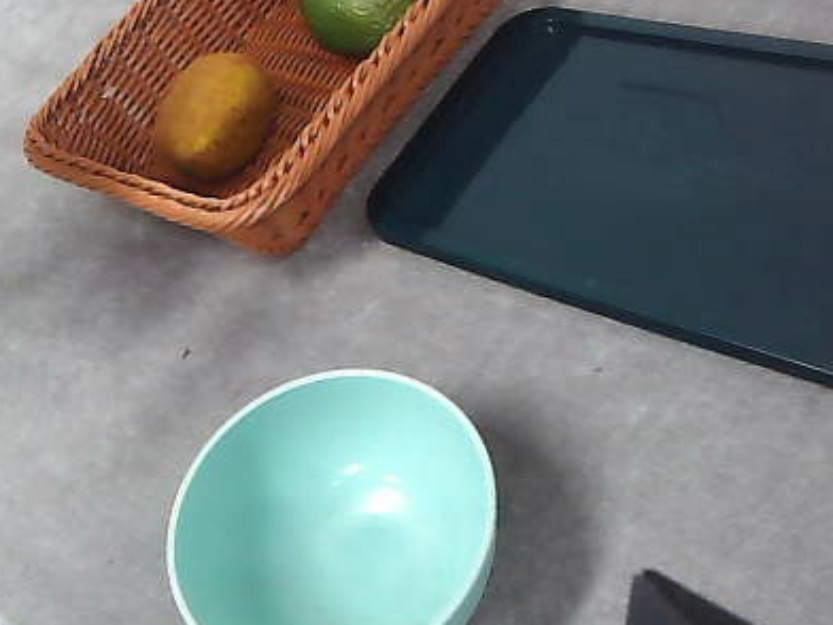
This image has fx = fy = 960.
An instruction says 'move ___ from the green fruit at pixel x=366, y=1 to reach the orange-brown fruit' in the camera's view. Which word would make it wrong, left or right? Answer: right
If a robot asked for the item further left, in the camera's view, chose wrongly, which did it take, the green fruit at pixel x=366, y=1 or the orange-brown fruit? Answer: the green fruit
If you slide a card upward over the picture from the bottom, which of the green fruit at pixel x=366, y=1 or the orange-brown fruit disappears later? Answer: the green fruit
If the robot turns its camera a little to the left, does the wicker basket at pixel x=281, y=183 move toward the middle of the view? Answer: yes
